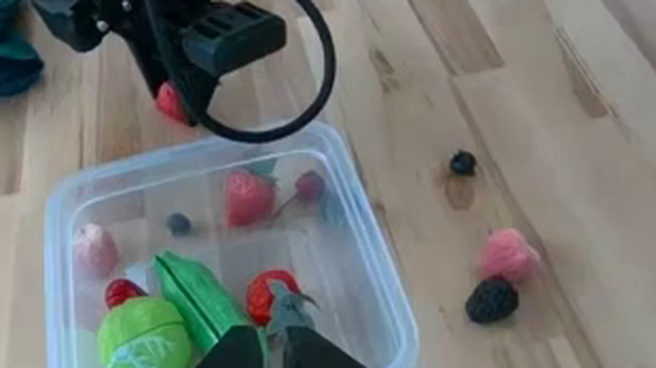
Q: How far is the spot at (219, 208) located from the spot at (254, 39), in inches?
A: 4.7 inches
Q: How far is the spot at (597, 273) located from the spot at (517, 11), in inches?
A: 9.6 inches
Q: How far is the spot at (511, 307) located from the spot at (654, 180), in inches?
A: 5.5 inches
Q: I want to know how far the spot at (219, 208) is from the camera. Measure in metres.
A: 0.450 metres
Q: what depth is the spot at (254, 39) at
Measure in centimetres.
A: 38.6 centimetres
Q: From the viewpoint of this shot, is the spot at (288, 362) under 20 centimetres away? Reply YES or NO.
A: YES
